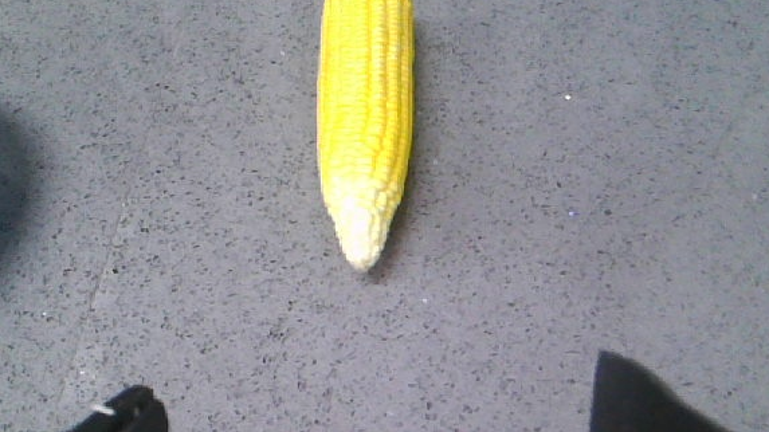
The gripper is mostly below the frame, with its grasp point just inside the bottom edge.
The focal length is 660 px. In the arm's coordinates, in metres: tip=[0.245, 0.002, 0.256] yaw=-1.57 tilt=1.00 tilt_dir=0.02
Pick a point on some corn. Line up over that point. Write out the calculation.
Corn: at (365, 87)
Where the gripper would land: below the image
Error right in the image ≈ -0.009 m
Error up in the image ≈ 0.202 m
Image right, in the arm's axes = (cos(yaw), sin(yaw)) = (cos(-1.57), sin(-1.57)) = (0.001, -1.000)
Image up, in the arm's axes = (-sin(yaw), cos(yaw)) = (1.000, 0.001)
Move = error right · image right + error up · image up = -0.009 · (0.001, -1.000) + 0.202 · (1.000, 0.001) = (0.202, 0.009) m
Goal = tip + move = (0.245, 0.002) + (0.202, 0.009) = (0.447, 0.011) m
Distance to move = √(0.202² + 0.009²) = 0.202 m
Lined up before moving (within 0.02 m)? 0.202 ≥ 0.02, so no
